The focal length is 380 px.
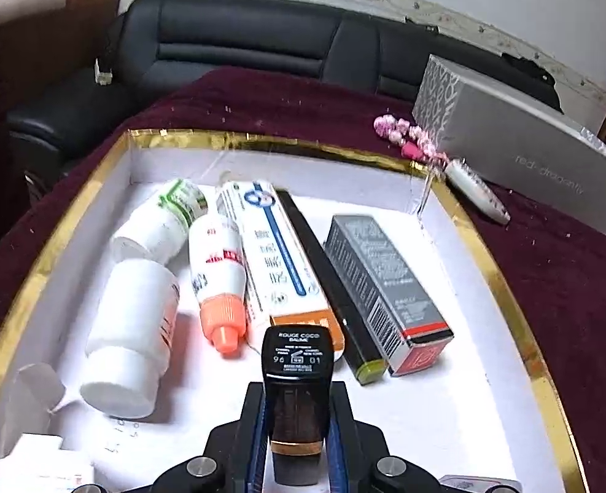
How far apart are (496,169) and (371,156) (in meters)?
0.192

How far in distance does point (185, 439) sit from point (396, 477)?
0.094 m

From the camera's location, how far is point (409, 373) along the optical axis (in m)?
0.174

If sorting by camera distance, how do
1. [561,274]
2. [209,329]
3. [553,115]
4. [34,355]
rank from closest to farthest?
[34,355]
[209,329]
[561,274]
[553,115]

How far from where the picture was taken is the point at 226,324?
156 mm

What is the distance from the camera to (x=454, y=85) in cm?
34.1

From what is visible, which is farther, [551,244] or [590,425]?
[551,244]

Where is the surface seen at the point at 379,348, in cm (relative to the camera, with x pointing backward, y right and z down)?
(-17.2, 3.7, 4.8)

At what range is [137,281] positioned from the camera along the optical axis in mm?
141

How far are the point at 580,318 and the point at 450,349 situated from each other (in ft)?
0.515

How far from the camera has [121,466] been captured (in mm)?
112

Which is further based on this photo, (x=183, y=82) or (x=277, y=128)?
(x=183, y=82)

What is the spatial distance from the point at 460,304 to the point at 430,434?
9.4cm

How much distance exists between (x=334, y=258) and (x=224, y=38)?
1.273 metres

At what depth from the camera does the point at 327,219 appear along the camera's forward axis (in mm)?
258

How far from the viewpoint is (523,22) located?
1.232 meters

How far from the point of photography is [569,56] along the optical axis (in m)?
1.267

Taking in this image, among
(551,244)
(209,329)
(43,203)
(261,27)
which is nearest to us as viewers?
(209,329)

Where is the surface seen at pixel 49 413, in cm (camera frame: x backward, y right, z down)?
(-11.3, -10.1, 6.2)

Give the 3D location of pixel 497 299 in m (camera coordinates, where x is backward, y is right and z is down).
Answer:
(-0.187, 0.108, 0.026)

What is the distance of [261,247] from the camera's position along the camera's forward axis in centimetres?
19.6

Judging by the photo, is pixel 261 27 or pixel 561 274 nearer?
pixel 561 274

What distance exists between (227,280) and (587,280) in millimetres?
345
